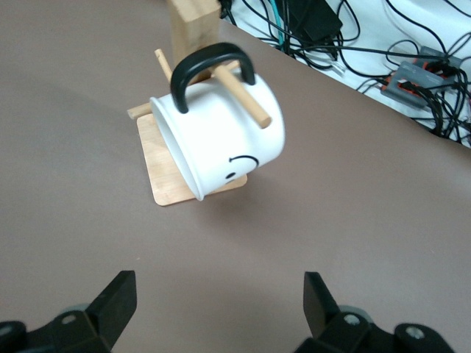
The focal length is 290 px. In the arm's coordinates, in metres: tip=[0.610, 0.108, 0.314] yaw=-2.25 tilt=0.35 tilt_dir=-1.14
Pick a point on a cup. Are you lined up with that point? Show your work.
Cup: pixel (216, 143)
Going straight down, the gripper lands at: (202, 260)
Gap right in the picture: about 0.001 m
Gap up in the picture: about 0.097 m
Picture right, in the arm's axes = (cos(yaw), sin(yaw)) = (cos(-2.25), sin(-2.25)) = (-0.628, -0.778)
Picture up, in the arm's axes = (-sin(yaw), cos(yaw)) = (0.778, -0.628)
Move = gap right * picture right + gap up * picture up = 0.001 * (-0.628, -0.778) + 0.097 * (0.778, -0.628) = (0.075, -0.062) m
Goal = tip + move = (0.610, 0.108) + (0.075, -0.062) = (0.685, 0.046) m
Distance to move = sqrt(0.075^2 + (-0.062)^2) = 0.097 m
Lined up (within 0.02 m)? 0.097 >= 0.02, so no
